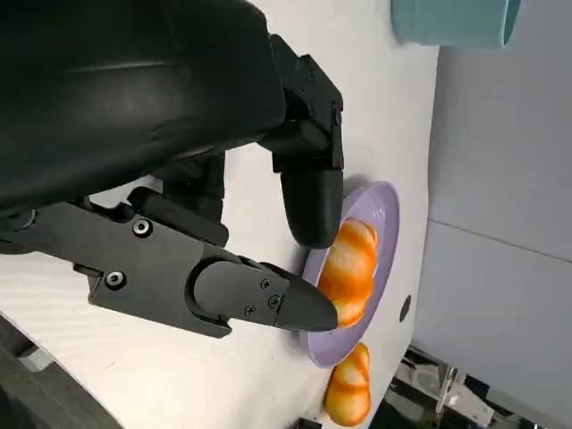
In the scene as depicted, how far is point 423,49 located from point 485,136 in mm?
168

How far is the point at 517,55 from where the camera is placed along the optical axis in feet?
1.39

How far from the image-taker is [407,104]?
417 millimetres

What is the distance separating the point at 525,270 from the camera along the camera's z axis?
562 millimetres

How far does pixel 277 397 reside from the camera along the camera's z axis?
34.0 cm

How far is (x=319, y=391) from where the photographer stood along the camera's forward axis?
16.76 inches

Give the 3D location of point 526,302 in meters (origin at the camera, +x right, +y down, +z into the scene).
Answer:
(0.399, 0.147, 0.589)

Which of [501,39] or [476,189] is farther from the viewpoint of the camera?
[476,189]

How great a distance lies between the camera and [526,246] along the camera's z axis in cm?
54.0

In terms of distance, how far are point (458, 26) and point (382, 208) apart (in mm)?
189

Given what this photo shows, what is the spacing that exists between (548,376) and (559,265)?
0.846 feet

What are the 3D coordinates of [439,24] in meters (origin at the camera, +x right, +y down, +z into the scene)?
(0.126, -0.163, 0.296)

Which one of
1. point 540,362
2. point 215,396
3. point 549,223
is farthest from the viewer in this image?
point 540,362

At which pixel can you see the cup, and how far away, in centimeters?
[451, 20], 28.7 centimeters

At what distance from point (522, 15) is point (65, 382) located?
1.30 meters

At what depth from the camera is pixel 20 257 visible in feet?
0.43

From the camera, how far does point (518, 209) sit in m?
0.52

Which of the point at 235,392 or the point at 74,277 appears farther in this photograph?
the point at 235,392
